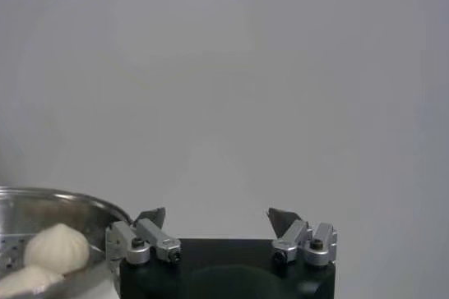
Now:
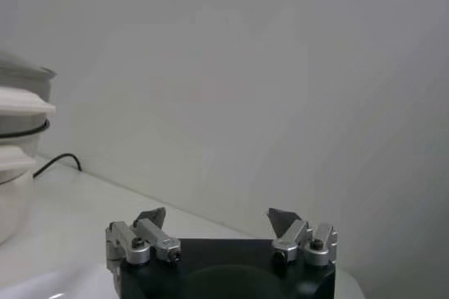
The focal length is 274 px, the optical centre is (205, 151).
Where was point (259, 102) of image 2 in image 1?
[368, 213]
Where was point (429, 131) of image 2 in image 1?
out of view
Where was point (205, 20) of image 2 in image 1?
[286, 119]
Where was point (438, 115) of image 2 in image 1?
out of view
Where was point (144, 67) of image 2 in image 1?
[220, 173]
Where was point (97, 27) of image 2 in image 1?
[170, 134]
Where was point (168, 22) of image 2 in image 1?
[244, 124]
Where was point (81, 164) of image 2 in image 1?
hidden
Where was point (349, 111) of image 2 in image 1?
out of view
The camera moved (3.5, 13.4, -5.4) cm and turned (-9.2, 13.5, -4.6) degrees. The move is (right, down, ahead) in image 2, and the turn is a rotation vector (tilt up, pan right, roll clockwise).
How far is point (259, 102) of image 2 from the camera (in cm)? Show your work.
Same point in image 1: (368, 213)
Lens distortion: small
Corrected for the turn = (368, 213) rotated by (9.2, -13.5, 4.6) degrees = (284, 173)
Disparity in y = 173 - 102 = 71 px
Pixels from centre = 173 - 151 = 22 px
Depth = (focal length * move down - pixels from centre * move ahead) / disparity = (274 * 13.4 - 22 * (-5.4)) / 71 = (3671.6 - (-118.8)) / 71 = 3790.4 / 71 = 53.4 cm
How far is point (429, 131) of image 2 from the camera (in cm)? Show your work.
Same point in image 1: out of view, so can't triangulate
Estimated depth ~ 45.4 cm
